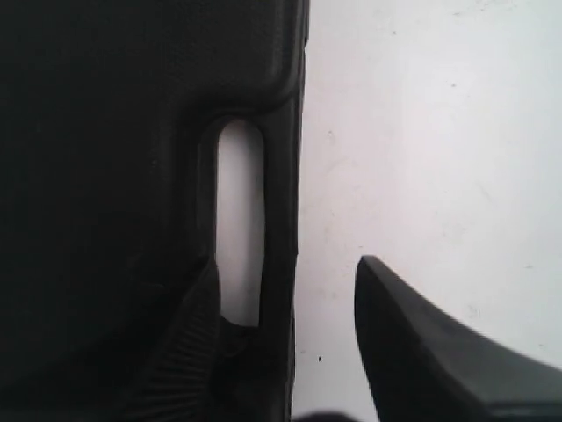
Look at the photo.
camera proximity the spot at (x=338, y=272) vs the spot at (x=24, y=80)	The spot at (x=24, y=80)
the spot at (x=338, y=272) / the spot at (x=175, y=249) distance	86 millimeters
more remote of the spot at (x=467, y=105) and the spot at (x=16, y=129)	The spot at (x=467, y=105)
